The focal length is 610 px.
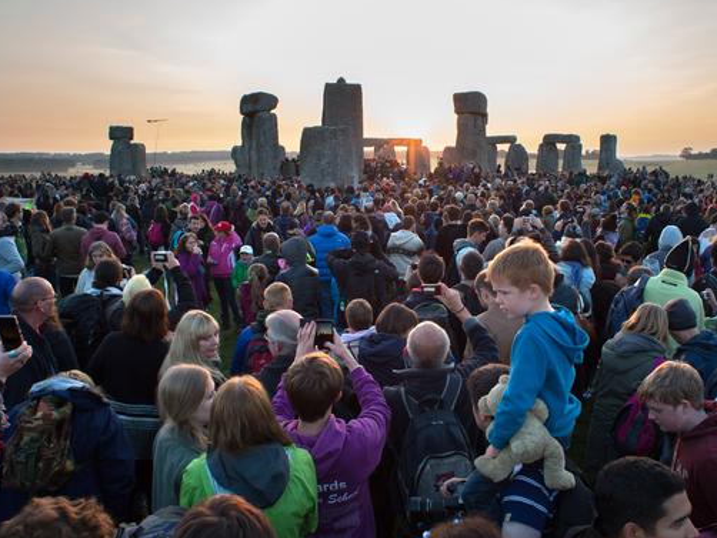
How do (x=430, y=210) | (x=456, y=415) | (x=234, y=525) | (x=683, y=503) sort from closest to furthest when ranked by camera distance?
(x=234, y=525), (x=683, y=503), (x=456, y=415), (x=430, y=210)

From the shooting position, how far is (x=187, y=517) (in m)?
1.72

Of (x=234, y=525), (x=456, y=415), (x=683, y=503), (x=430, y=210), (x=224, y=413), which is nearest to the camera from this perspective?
(x=234, y=525)

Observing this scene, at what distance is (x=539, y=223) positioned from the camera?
27.5 feet

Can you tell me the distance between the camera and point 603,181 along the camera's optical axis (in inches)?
1095

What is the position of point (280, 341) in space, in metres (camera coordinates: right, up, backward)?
(-0.48, -0.46, -3.82)

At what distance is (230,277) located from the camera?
9054mm

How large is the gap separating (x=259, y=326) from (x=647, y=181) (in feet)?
81.9

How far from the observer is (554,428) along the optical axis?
2697 millimetres

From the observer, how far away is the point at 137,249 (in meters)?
16.3

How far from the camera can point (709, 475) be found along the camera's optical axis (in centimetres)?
259

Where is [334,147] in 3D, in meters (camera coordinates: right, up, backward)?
(-0.93, 4.87, -24.64)

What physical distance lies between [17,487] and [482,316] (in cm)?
330

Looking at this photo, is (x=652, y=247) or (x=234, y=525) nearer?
(x=234, y=525)

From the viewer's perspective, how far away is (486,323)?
4.77 m

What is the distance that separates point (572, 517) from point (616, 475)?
1.95 feet

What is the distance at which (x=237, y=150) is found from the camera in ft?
106

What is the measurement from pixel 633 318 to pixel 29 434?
365cm

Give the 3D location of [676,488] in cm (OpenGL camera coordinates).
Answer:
(108, -75, -201)

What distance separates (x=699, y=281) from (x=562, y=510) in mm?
5284

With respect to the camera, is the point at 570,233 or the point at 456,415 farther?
the point at 570,233

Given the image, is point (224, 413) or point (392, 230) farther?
point (392, 230)

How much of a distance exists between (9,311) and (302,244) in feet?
9.26
